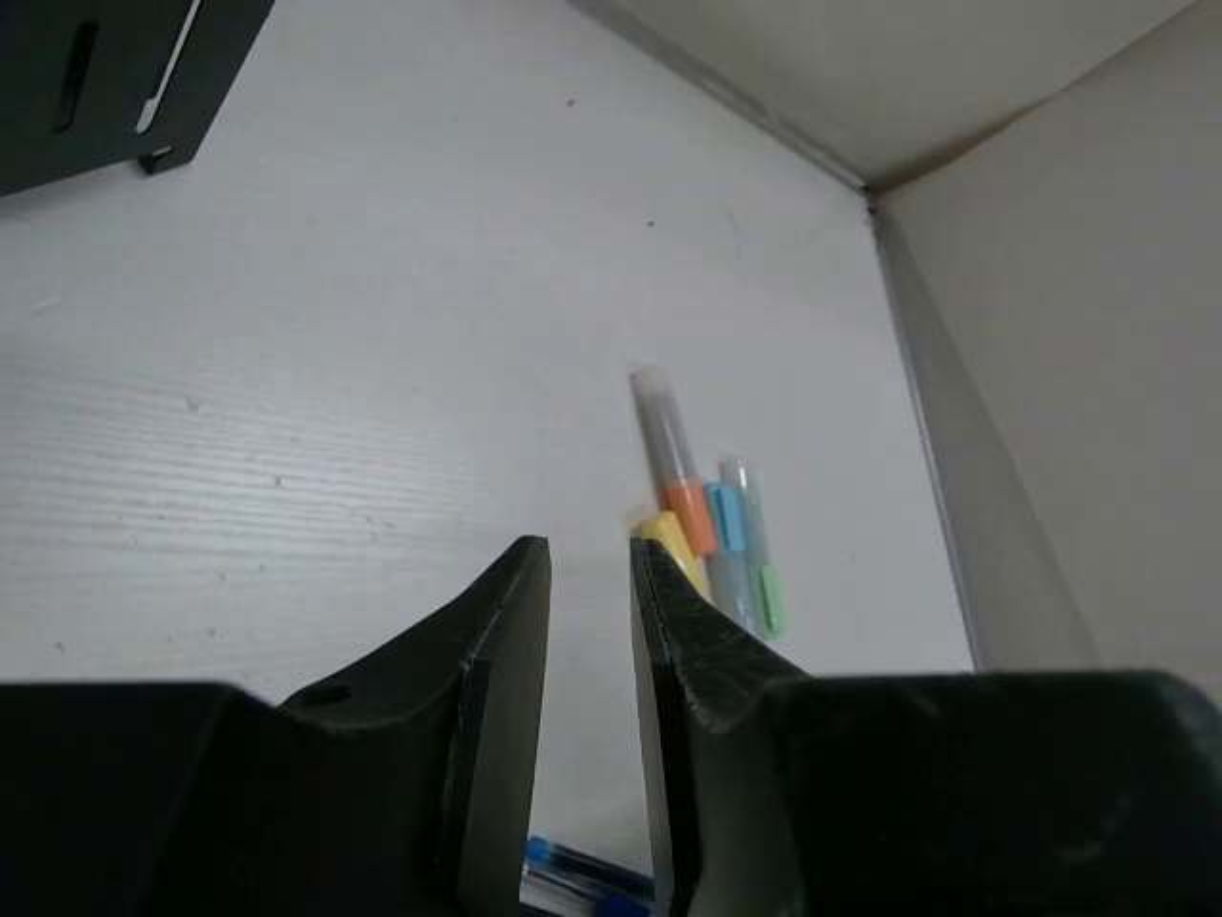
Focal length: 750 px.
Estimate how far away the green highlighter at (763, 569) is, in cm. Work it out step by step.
Real size ≈ 11.5 cm
Edge pixels: (733, 457), (781, 632)
Size in pixels = √((781 - 733)² + (632 - 457)²) = 181 px
Distance = focal length · real size / size in pixels = 750 · 11.5 / 181 = 47.7 cm
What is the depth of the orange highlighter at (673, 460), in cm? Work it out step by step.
Real size ≈ 11.5 cm
Edge pixels: (649, 369), (698, 554)
Size in pixels = √((698 - 649)² + (554 - 369)²) = 191 px
Distance = focal length · real size / size in pixels = 750 · 11.5 / 191 = 45.2 cm
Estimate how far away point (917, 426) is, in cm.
73.4
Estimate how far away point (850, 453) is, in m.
0.624
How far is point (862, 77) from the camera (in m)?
0.688
